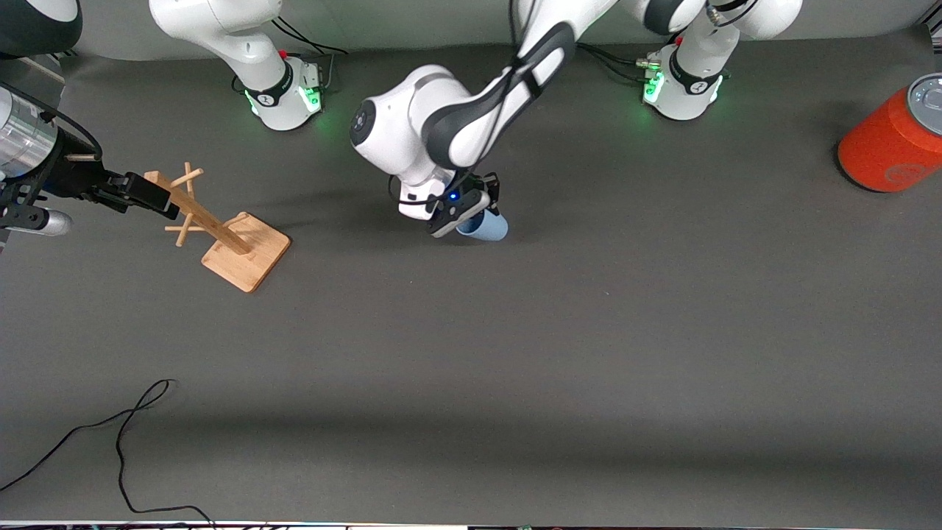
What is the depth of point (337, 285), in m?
1.109
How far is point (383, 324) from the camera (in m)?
1.073
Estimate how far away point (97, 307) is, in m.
1.118
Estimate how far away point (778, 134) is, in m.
1.194
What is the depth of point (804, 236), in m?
1.100
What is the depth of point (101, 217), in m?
1.202
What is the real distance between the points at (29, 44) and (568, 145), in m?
1.015
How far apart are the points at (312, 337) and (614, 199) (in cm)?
77.2
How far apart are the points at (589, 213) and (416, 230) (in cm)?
41.6
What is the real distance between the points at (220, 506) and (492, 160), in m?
0.957
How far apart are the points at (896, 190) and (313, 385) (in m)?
1.400
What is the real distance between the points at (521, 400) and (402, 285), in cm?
36.9
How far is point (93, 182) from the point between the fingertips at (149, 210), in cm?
12.2
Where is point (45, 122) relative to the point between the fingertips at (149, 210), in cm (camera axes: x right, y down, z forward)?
1.0, -7.5, -18.2
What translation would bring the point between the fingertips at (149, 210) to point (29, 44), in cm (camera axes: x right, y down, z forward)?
5.5, -12.8, -24.9
